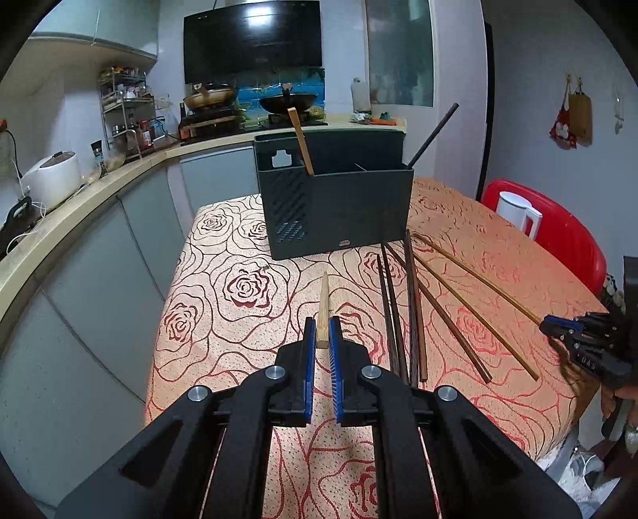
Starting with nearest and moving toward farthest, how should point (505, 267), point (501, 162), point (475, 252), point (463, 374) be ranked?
point (463, 374), point (505, 267), point (475, 252), point (501, 162)

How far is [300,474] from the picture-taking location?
0.128 metres

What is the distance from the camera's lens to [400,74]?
96.6cm

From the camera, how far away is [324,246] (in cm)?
34.6

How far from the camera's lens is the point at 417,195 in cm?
53.0

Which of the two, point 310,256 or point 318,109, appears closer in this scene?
point 310,256

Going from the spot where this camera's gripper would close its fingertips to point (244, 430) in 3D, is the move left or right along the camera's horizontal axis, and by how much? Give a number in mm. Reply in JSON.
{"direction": "left", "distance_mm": 19}

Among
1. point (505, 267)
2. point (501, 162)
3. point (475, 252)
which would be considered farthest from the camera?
point (501, 162)

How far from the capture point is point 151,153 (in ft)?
3.428

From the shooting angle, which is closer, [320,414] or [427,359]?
[320,414]

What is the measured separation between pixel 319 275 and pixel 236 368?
15.6cm

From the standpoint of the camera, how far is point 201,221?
1.539ft

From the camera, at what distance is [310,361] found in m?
0.087

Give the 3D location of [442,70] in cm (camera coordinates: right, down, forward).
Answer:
(50.5, -79.7, 67.1)

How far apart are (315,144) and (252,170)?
0.878 m

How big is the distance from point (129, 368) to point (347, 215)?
2.394 ft

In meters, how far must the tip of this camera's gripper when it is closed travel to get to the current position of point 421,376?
0.122

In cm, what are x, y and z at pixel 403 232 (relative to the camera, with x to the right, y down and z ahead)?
(13.2, -5.1, 36.6)

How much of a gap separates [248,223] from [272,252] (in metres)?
0.140

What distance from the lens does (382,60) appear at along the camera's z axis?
106.8 centimetres

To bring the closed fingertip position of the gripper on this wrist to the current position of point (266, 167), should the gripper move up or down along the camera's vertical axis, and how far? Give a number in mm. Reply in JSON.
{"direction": "up", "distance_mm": 148}

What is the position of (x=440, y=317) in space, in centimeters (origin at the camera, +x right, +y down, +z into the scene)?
(13.3, 5.8, 24.2)

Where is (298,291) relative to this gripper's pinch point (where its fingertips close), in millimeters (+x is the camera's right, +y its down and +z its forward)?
(-24, -3, 158)

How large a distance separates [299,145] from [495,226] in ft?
1.382

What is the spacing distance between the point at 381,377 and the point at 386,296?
8.07 inches

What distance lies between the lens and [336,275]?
311 mm

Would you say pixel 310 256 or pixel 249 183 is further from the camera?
pixel 249 183
